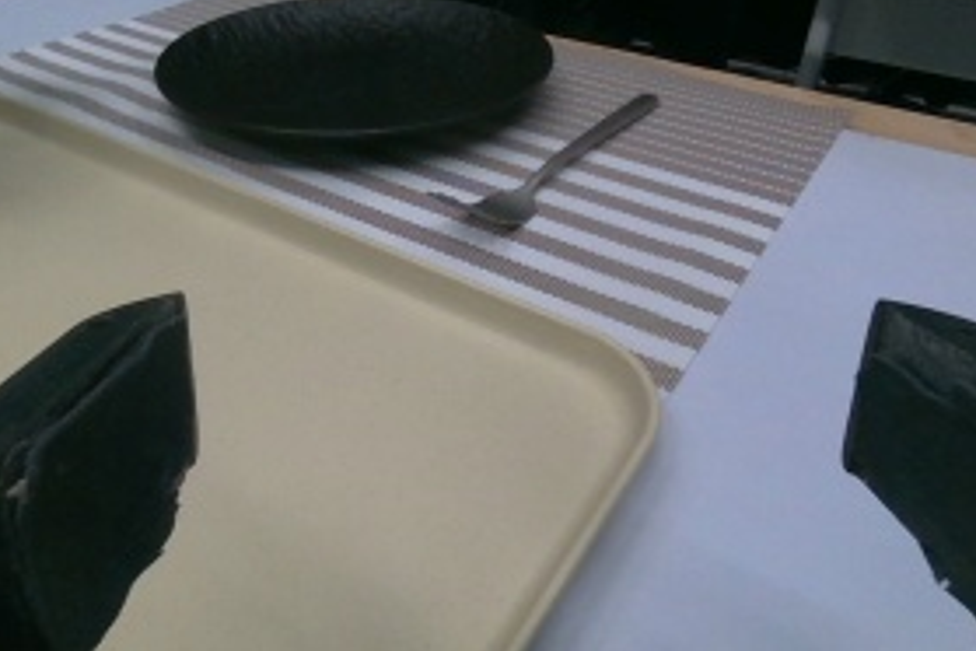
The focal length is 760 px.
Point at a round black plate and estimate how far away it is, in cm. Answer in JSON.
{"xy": [369, 64], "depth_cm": 42.8}
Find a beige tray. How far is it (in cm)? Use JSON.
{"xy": [432, 425], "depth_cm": 21.9}
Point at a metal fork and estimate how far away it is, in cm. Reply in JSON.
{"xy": [508, 208], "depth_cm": 31.6}
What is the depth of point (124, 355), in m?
0.07
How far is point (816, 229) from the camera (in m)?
0.31
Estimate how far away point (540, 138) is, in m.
0.37
